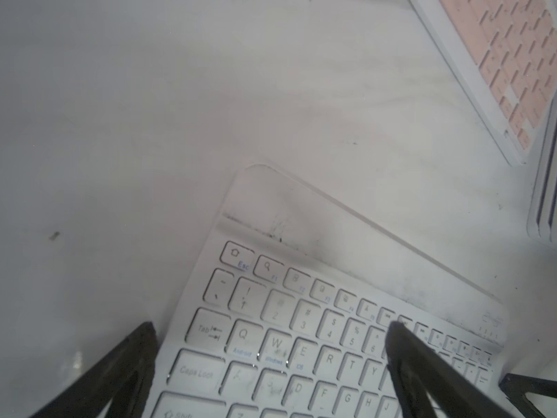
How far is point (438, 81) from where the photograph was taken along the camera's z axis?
15.1 centimetres

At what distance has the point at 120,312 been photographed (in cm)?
9.2

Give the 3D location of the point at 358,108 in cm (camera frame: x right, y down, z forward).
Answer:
(4.3, -5.1, 12.7)

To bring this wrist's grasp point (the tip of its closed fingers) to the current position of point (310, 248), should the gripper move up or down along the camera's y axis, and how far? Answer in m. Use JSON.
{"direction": "up", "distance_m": 0.029}

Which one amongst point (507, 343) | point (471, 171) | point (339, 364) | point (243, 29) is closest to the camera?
point (243, 29)

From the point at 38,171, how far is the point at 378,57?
16.3cm

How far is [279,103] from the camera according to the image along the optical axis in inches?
4.33

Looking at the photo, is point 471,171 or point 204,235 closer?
point 204,235

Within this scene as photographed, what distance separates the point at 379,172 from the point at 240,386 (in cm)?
12.7

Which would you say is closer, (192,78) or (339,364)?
(192,78)

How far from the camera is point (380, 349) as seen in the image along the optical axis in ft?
0.48

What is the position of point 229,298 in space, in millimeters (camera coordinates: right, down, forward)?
(-23, 38, 107)

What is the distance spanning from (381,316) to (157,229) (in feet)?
0.44

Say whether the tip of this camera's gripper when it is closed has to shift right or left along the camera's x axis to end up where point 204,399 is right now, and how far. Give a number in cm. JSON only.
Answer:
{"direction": "left", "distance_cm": 3.1}

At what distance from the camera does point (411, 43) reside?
0.14 meters

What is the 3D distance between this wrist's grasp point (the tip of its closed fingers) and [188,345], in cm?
3.8

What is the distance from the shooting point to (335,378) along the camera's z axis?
13.4 centimetres

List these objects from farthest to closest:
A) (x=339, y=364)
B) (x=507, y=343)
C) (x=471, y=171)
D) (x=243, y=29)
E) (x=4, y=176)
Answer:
1. (x=507, y=343)
2. (x=471, y=171)
3. (x=339, y=364)
4. (x=243, y=29)
5. (x=4, y=176)

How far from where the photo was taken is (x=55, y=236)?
82mm

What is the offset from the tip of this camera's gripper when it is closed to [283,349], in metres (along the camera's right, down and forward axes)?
(0.004, 0.018, 0.024)

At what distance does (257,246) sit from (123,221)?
56 mm

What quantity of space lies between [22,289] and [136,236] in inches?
1.52

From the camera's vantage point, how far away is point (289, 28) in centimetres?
10.9

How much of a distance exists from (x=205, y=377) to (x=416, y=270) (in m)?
0.14

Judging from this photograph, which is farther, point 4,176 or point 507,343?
point 507,343

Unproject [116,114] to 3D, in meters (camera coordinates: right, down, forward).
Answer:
(-0.061, -0.033, 0.086)

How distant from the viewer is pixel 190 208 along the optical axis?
99mm
